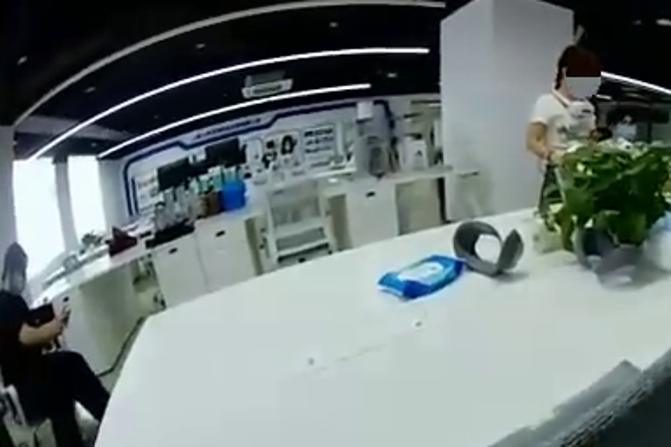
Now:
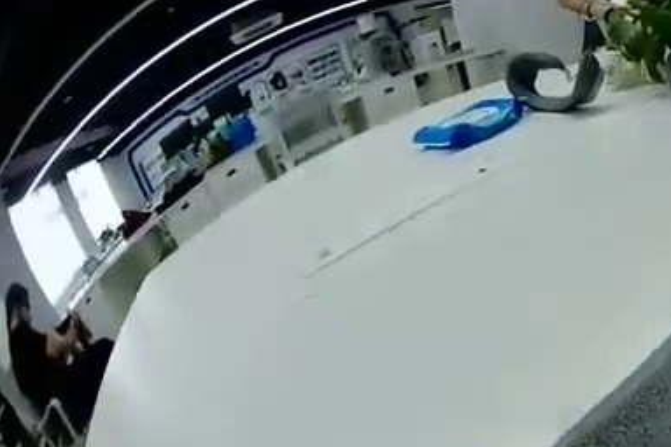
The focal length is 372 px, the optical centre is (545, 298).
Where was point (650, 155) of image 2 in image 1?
[530, 327]
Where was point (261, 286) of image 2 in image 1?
[267, 371]
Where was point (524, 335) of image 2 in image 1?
[417, 433]
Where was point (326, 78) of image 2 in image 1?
[318, 153]
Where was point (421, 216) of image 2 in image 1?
[376, 351]
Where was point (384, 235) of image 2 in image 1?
[352, 359]
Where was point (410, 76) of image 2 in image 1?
[392, 182]
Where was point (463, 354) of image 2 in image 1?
[386, 438]
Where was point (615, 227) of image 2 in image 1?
[483, 380]
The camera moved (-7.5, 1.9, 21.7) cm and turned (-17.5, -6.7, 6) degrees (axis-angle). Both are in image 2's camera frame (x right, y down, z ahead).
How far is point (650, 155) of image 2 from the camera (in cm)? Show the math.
Match in image 1: (530, 327)
Lens distortion: too large to triangulate
Depth ≈ 38.2 cm
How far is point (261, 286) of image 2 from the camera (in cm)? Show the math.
Match in image 1: (267, 371)
Lens distortion: too large to triangulate
Depth ≈ 31.3 cm
